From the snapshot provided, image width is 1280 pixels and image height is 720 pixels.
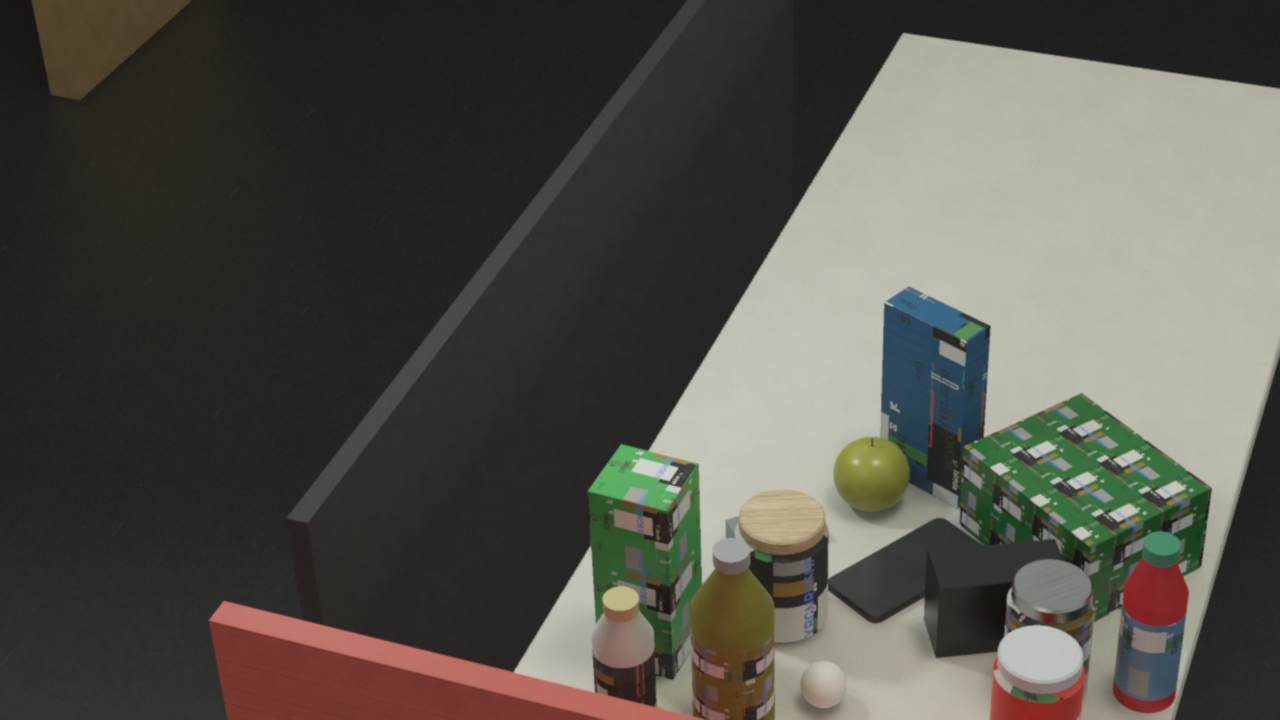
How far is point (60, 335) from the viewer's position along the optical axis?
3987mm

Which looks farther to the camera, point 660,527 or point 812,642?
point 812,642

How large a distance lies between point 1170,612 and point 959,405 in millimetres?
315

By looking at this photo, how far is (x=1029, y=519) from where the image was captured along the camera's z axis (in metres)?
2.147

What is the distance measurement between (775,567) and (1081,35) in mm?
2847

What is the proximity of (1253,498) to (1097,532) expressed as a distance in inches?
60.25

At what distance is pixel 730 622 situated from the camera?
193.5cm

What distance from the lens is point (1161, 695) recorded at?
2036 mm

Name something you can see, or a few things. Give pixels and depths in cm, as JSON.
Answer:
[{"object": "box", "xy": [933, 388], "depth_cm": 222.0}, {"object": "jar", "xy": [1037, 676], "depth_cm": 189.6}]

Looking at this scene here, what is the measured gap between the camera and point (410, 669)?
1.529m

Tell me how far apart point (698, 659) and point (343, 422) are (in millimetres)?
1871

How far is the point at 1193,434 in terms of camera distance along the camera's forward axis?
235.4 centimetres

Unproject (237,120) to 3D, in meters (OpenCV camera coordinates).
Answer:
(-0.762, -0.454, 4.543)

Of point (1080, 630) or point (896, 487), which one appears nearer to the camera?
point (1080, 630)

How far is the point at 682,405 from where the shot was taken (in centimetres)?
242.1

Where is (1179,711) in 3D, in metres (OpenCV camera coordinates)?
(0.717, 0.467, 3.187)

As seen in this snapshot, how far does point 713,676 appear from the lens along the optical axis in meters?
1.969

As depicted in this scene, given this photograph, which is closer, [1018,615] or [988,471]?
[1018,615]
